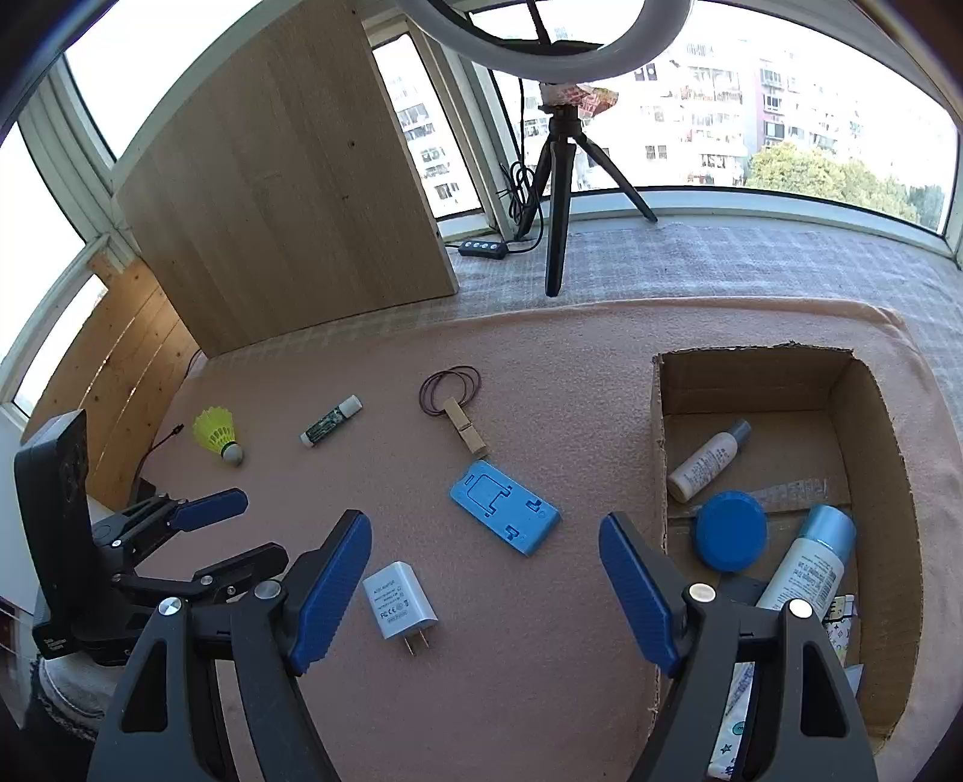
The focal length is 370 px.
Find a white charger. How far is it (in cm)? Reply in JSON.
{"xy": [399, 600], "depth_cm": 21.5}
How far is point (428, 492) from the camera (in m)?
0.28
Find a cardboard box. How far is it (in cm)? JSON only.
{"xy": [659, 458], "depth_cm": 17.7}
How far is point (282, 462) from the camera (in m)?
0.35
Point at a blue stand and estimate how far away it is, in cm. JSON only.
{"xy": [504, 515], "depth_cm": 24.4}
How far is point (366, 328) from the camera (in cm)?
43.0
